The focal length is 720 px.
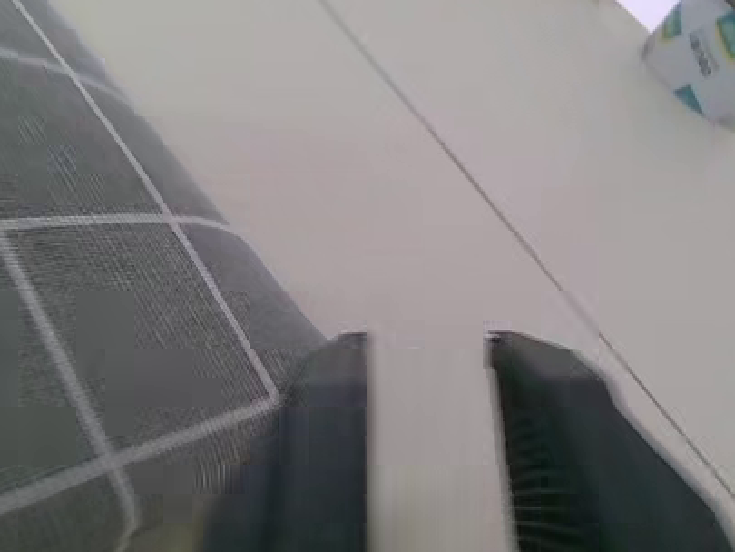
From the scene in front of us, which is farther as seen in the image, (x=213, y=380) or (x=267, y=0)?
(x=267, y=0)

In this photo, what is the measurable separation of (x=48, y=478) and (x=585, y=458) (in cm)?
6.8

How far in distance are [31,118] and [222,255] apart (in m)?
0.042

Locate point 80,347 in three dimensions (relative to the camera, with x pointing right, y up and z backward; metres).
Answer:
(-0.043, -0.011, -0.106)

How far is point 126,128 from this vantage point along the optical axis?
0.484ft

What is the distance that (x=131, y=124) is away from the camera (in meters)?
0.152

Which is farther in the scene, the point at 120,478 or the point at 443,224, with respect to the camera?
the point at 443,224

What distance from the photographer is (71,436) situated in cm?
9.7

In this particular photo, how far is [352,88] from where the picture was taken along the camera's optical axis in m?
0.257

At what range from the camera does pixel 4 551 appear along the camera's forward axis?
0.085 m

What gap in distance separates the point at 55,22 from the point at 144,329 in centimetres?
8.6

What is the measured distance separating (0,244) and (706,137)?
44.0cm

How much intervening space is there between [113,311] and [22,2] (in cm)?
8.4

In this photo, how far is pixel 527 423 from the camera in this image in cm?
7.8

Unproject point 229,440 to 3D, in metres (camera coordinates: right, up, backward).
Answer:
(-0.022, -0.026, -0.112)

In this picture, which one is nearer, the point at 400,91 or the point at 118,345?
the point at 118,345

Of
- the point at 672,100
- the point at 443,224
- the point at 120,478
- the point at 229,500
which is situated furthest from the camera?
the point at 672,100

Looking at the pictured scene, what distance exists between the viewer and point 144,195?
13.6cm

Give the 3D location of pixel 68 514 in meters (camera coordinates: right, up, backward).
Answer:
(-0.039, -0.031, -0.092)

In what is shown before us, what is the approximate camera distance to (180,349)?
0.383 feet

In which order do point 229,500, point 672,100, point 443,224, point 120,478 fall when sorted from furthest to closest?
1. point 672,100
2. point 443,224
3. point 120,478
4. point 229,500

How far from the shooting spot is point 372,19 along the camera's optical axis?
1.010ft

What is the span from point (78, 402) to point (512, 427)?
6.1 centimetres
